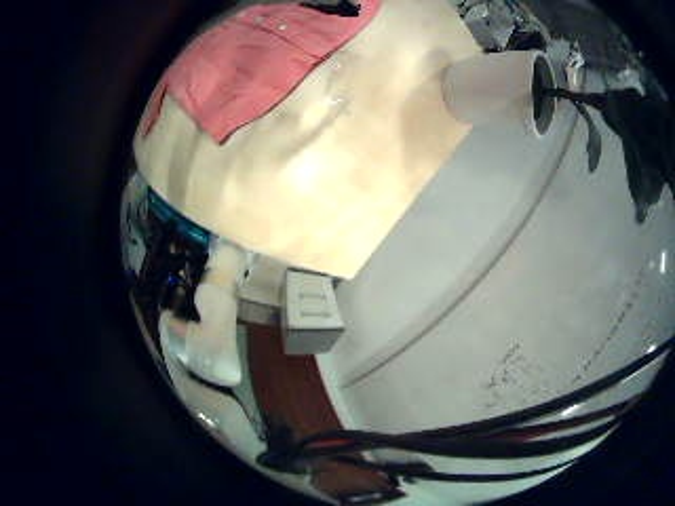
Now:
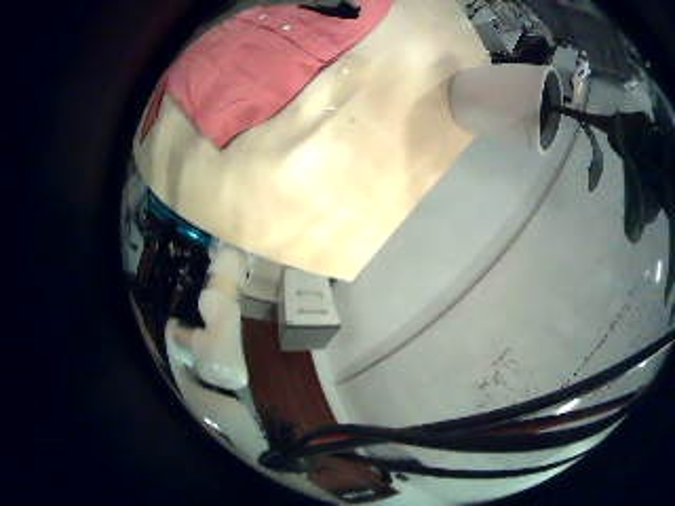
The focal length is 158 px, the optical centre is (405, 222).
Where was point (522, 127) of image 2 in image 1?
[516, 110]
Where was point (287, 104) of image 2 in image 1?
[284, 99]
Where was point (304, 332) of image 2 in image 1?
[307, 335]
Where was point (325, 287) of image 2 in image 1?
[328, 290]
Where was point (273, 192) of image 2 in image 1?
[270, 187]
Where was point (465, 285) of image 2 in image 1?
[468, 282]
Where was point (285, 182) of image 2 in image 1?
[283, 176]
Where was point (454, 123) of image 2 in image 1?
[449, 114]
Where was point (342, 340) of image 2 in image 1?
[346, 343]
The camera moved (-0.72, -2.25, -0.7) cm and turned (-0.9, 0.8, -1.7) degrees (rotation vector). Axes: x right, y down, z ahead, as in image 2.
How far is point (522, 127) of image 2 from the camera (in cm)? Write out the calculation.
Match in image 1: (516, 110)
Lens distortion: too large to triangulate
Depth ≈ 20.2 cm
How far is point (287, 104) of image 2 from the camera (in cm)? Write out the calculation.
Match in image 1: (284, 99)
Lens distortion: too large to triangulate
Depth ≈ 17.5 cm
